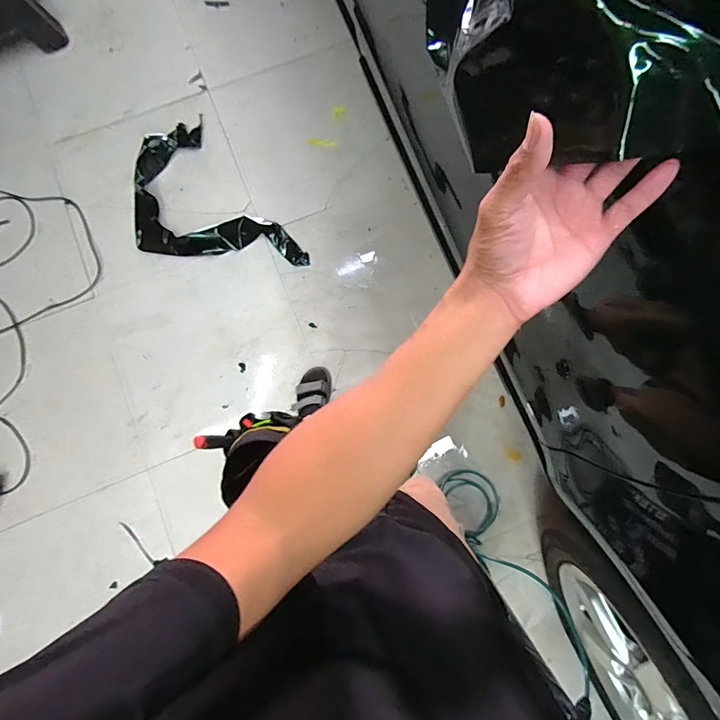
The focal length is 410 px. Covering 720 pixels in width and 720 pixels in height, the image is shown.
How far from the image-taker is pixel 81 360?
54.50 inches

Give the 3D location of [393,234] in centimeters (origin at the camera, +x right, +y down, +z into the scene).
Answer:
(11.8, -44.2, 138.1)

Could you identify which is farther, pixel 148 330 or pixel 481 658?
pixel 148 330

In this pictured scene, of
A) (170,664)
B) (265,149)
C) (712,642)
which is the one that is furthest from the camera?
(265,149)

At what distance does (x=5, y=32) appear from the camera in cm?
145.8

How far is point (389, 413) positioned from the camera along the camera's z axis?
0.900ft

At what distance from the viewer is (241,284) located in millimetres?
1380

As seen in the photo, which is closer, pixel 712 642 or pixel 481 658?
pixel 481 658

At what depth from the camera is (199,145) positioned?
4.820 feet

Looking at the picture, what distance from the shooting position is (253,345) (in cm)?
135.9

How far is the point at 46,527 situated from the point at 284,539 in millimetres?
1398

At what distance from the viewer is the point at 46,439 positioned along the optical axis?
1.35 meters

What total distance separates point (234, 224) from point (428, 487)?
1076 millimetres

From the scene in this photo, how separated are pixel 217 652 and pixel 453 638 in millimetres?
164

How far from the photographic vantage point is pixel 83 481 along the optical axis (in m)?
1.32

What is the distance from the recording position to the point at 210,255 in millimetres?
1398

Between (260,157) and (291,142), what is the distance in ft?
0.40

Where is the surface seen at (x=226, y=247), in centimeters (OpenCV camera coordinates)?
(-45.5, -39.2, 139.4)

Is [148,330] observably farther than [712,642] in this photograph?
Yes

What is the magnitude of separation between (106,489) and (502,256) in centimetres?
146.2

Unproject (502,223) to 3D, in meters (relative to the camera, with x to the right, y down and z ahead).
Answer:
(0.087, -0.083, 0.235)

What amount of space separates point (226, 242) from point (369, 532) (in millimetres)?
1247

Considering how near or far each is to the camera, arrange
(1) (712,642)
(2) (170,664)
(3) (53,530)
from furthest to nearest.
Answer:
(3) (53,530)
(1) (712,642)
(2) (170,664)
